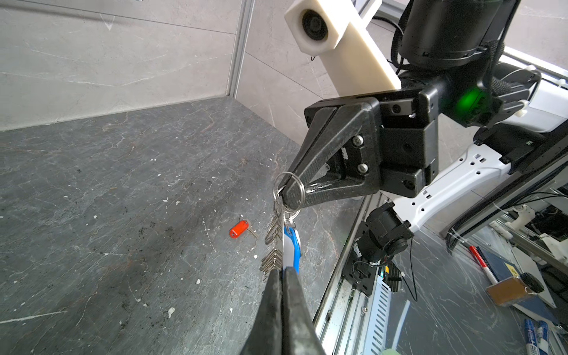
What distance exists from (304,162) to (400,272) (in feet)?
1.764

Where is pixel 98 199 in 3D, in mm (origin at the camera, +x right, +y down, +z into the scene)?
(-358, 58, 383)

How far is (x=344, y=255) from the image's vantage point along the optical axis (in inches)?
19.36

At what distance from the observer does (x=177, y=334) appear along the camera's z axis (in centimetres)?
28.8

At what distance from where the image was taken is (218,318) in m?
0.317

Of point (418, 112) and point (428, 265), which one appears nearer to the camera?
point (418, 112)

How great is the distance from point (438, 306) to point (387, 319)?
6.81 inches

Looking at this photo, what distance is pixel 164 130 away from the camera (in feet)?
1.937

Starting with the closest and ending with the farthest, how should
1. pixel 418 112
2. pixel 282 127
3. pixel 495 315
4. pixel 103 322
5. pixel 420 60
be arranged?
pixel 418 112 → pixel 420 60 → pixel 103 322 → pixel 495 315 → pixel 282 127

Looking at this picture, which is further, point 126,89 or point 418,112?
point 126,89

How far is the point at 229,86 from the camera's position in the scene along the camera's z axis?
0.926m

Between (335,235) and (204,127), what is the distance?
0.519 metres

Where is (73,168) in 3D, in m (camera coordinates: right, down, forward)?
(-0.436, 0.001, 0.410)

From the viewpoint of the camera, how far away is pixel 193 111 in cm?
71.8

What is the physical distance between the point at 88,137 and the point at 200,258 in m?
0.401

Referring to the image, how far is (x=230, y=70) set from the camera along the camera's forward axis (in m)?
0.881

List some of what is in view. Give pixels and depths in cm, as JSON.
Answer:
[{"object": "red-tagged key", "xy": [239, 228], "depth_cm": 44.0}]

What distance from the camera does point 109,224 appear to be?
1.179 feet
